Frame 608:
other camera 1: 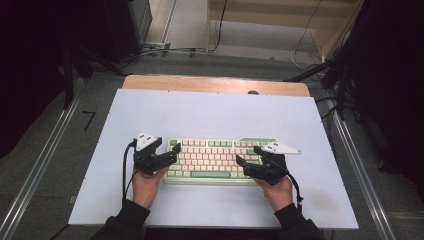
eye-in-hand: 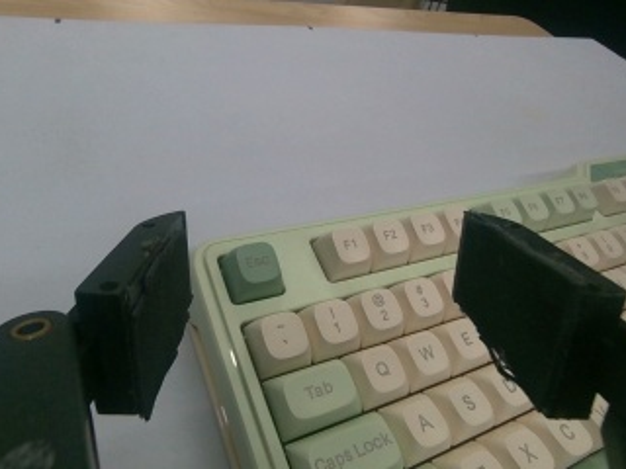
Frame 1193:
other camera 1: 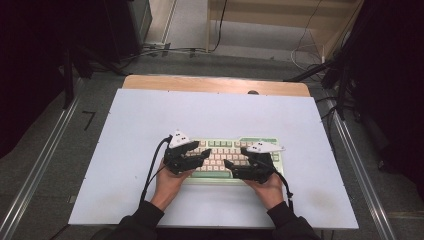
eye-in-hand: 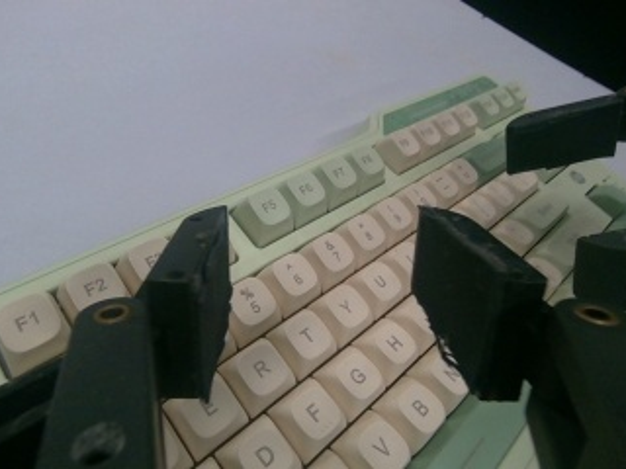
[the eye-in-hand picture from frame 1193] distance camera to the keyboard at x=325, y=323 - 0.140m
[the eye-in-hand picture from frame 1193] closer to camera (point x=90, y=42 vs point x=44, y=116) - Point x=44, y=116
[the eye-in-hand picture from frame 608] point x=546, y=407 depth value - 0.077m
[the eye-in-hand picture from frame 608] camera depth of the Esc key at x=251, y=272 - 0.139m
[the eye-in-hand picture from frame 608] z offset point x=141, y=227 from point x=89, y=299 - 0.025m
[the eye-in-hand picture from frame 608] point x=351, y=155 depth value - 0.263m
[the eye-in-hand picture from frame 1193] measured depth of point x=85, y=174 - 0.188m
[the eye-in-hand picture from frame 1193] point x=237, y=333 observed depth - 0.126m
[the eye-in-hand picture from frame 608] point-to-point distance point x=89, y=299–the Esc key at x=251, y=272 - 0.076m
